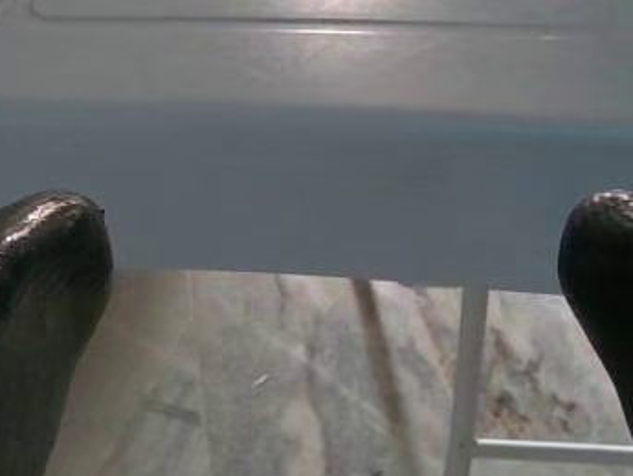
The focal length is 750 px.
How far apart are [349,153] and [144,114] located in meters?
0.038

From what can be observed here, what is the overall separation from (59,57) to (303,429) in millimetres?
842

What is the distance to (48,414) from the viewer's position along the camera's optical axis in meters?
0.085

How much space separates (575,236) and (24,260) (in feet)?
0.228

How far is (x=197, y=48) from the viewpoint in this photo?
0.150 meters

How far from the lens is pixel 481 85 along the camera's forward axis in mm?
137

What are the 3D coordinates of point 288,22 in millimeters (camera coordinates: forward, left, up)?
(157, 6, 46)

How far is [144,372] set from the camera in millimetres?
1009

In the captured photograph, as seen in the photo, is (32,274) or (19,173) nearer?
(32,274)

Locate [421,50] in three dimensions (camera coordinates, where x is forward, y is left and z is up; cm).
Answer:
(14.8, -2.1, 3.7)

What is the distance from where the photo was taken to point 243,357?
1021mm

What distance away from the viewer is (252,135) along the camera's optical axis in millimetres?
132

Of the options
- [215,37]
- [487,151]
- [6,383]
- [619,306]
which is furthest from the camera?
[215,37]

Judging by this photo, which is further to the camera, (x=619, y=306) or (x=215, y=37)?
(x=215, y=37)

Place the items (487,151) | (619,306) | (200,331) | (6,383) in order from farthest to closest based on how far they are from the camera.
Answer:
1. (200,331)
2. (487,151)
3. (619,306)
4. (6,383)

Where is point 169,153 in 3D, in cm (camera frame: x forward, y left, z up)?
(13.5, 2.7, 1.5)

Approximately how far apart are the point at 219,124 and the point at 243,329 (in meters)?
0.937

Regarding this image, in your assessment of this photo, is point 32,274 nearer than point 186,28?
Yes

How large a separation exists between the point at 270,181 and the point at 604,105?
61mm

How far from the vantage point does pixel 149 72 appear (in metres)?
0.143

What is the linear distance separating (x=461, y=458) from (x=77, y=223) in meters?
0.716

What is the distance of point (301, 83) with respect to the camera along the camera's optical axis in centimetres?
13.9

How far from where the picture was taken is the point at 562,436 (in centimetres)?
91.9
